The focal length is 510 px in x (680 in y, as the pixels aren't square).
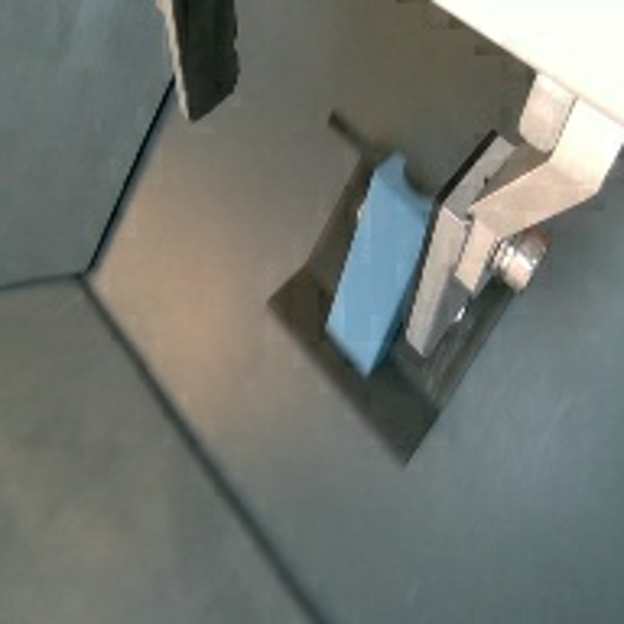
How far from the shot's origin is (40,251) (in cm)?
43.7

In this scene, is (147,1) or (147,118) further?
(147,118)

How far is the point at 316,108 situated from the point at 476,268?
278 millimetres

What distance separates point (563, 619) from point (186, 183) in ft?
1.141

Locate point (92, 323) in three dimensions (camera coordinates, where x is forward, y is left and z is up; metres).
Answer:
(0.442, 0.196, -0.008)

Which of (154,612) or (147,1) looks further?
(147,1)

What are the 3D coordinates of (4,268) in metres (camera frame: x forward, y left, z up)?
(0.435, 0.275, 0.029)

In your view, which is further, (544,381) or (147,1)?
(147,1)

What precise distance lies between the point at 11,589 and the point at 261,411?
199 millimetres

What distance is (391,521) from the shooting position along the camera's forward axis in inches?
13.81

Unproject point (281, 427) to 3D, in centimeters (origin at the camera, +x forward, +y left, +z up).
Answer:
(38.3, 2.4, -6.5)

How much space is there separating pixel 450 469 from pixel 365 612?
99 millimetres

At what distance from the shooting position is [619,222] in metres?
0.296

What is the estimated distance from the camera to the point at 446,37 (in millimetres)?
331

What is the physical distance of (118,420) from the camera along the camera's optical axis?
40.7cm

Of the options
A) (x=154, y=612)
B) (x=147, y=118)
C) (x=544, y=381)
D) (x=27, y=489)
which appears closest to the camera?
(x=544, y=381)

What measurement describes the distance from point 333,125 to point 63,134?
0.252 meters

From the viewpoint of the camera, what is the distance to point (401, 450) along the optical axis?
0.311 m

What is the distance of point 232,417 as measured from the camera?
39.9cm

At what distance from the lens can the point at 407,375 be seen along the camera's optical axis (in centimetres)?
33.7

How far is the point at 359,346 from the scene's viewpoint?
0.324m

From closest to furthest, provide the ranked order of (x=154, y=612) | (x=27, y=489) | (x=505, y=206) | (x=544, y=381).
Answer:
(x=505, y=206) → (x=544, y=381) → (x=154, y=612) → (x=27, y=489)

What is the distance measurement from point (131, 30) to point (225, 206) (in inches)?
5.12
